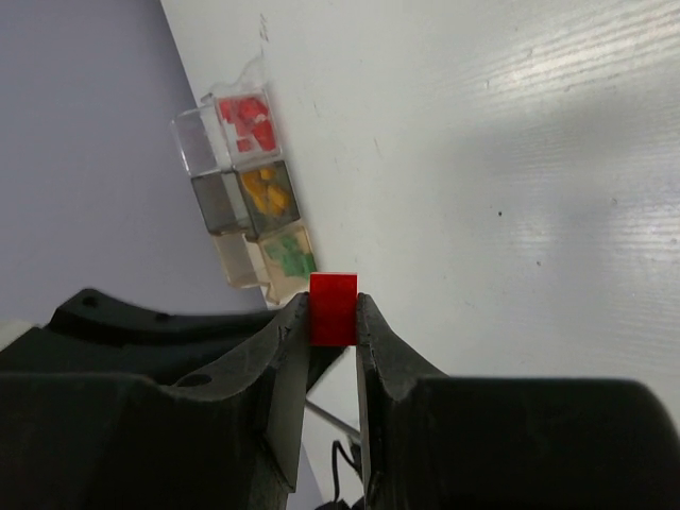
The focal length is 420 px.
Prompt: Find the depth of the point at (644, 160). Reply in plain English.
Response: In camera coordinates, the point at (644, 160) has a depth of 20.8 cm.

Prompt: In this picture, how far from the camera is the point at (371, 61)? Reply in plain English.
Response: The point at (371, 61) lies at roughly 32.5 cm from the camera.

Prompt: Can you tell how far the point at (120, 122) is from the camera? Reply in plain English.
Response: The camera depth at the point at (120, 122) is 61.0 cm.

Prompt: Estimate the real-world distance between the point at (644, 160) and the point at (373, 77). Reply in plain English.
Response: The segment joining the point at (644, 160) and the point at (373, 77) has a length of 20.0 cm.

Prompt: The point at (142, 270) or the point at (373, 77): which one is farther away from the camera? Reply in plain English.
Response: Between the point at (142, 270) and the point at (373, 77), the object deeper in the scene is the point at (142, 270).

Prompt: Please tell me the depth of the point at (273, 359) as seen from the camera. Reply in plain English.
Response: From the viewpoint of this photo, the point at (273, 359) is 8.7 cm away.

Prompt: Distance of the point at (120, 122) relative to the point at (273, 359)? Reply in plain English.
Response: The distance separating the point at (273, 359) and the point at (120, 122) is roughly 65.0 cm.

